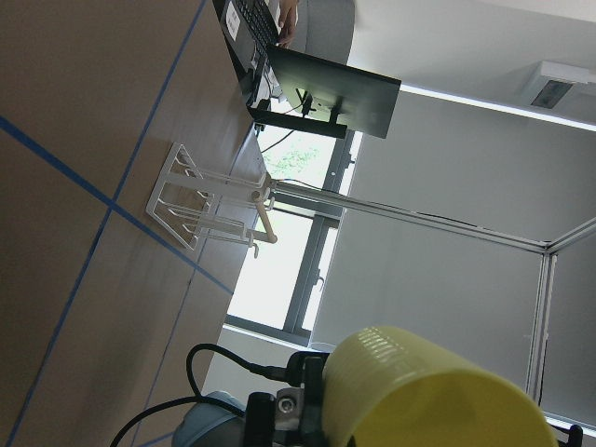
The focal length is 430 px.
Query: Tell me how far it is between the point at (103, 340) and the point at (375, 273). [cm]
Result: Approximately 207.2 cm
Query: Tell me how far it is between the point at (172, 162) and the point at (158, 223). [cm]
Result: Approximately 11.1 cm
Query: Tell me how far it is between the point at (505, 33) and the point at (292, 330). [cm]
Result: Approximately 204.9 cm
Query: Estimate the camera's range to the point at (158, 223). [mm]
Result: Approximately 760 mm
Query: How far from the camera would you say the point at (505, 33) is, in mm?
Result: Approximately 2212 mm
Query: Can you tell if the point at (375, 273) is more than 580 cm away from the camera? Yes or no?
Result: No
